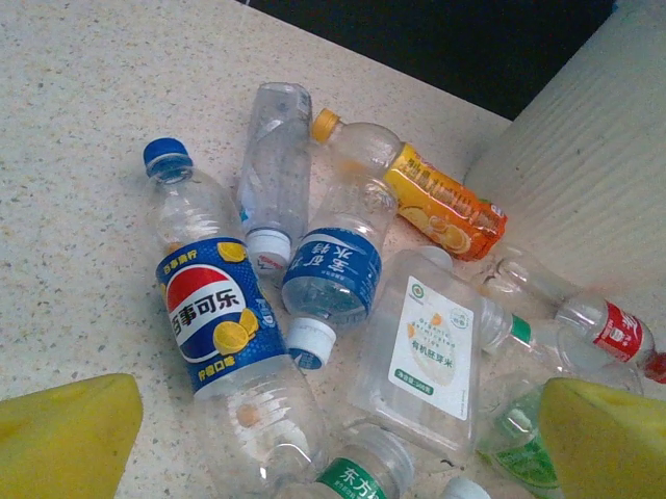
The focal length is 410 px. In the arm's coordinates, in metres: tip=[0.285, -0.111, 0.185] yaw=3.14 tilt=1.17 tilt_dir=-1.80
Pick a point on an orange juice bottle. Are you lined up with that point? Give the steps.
Orange juice bottle: pixel (437, 198)
Going straight down, the gripper lands at: (191, 482)
Error right in the image ≈ 0.159 m
Error up in the image ≈ 0.231 m
Image right, in the arm's axes = (cos(yaw), sin(yaw)) = (cos(3.14), sin(3.14)) = (-1.000, 0.002)
Image up, in the arm's axes = (-sin(yaw), cos(yaw)) = (-0.002, -1.000)
Move = error right × image right + error up × image up = 0.159 × (-1.000, 0.002) + 0.231 × (-0.002, -1.000) = (-0.159, -0.231) m
Goal = tip + move = (0.285, -0.111) + (-0.159, -0.231) = (0.126, -0.342) m
Length of the move = √((-0.159)² + (-0.231)²) = 0.280 m
Lined up (within 0.02 m)? 0.280 ≥ 0.02, so no
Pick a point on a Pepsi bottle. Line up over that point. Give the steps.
Pepsi bottle: pixel (213, 312)
Going straight down, the gripper lands at: (191, 482)
Error right in the image ≈ -0.015 m, ignoring height (the point only appears right of the landing spot because of the viewpoint)
Error up in the image ≈ 0.073 m
Image right, in the arm's axes = (cos(yaw), sin(yaw)) = (cos(3.14), sin(3.14)) = (-1.000, 0.002)
Image up, in the arm's axes = (-sin(yaw), cos(yaw)) = (-0.002, -1.000)
Move = error right × image right + error up × image up = -0.015 × (-1.000, 0.002) + 0.073 × (-0.002, -1.000) = (0.015, -0.073) m
Goal = tip + move = (0.285, -0.111) + (0.015, -0.073) = (0.300, -0.184) m
Length of the move = √(0.015² + (-0.073)²) = 0.075 m
Lined up to begin with (within 0.02 m)? 0.075 ≥ 0.02, so no
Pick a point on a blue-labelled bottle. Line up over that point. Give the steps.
Blue-labelled bottle: pixel (335, 271)
Going straight down, the gripper lands at: (191, 482)
Error right in the image ≈ 0.053 m
Error up in the image ≈ 0.115 m
Image right, in the arm's axes = (cos(yaw), sin(yaw)) = (cos(3.14), sin(3.14)) = (-1.000, 0.002)
Image up, in the arm's axes = (-sin(yaw), cos(yaw)) = (-0.002, -1.000)
Move = error right × image right + error up × image up = 0.053 × (-1.000, 0.002) + 0.115 × (-0.002, -1.000) = (-0.053, -0.115) m
Goal = tip + move = (0.285, -0.111) + (-0.053, -0.115) = (0.232, -0.226) m
Length of the move = √((-0.053)² + (-0.115)²) = 0.127 m
Lined up to begin with (within 0.02 m)? 0.127 ≥ 0.02, so no
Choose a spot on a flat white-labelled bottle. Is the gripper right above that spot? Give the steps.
Flat white-labelled bottle: pixel (427, 343)
Going straight down, the gripper lands at: (191, 482)
Error right in the image ≈ 0.129 m
Error up in the image ≈ 0.086 m
Image right, in the arm's axes = (cos(yaw), sin(yaw)) = (cos(3.14), sin(3.14)) = (-1.000, 0.002)
Image up, in the arm's axes = (-sin(yaw), cos(yaw)) = (-0.002, -1.000)
Move = error right × image right + error up × image up = 0.129 × (-1.000, 0.002) + 0.086 × (-0.002, -1.000) = (-0.129, -0.086) m
Goal = tip + move = (0.285, -0.111) + (-0.129, -0.086) = (0.156, -0.197) m
Length of the move = √((-0.129)² + (-0.086)²) = 0.155 m
Lined up (within 0.02 m)? 0.155 ≥ 0.02, so no
